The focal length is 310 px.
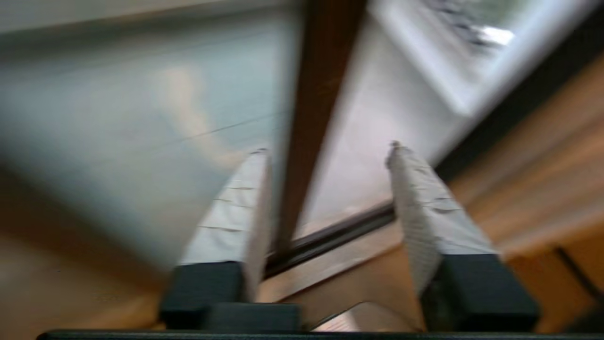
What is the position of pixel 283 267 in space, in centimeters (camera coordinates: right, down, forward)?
(-7.2, 35.1, 118.5)

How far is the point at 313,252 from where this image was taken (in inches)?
48.54

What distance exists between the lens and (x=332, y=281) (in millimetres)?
1193

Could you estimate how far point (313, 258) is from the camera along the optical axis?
1222mm

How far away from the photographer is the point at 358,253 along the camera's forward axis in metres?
1.26

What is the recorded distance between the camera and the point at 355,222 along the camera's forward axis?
1311mm

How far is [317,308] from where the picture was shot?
115.5cm

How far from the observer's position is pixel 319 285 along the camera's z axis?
3.886 ft

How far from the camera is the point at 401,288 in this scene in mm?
1215

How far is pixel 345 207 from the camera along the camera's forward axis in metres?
1.30

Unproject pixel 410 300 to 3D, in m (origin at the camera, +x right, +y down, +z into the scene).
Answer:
(0.422, 0.482, 1.184)
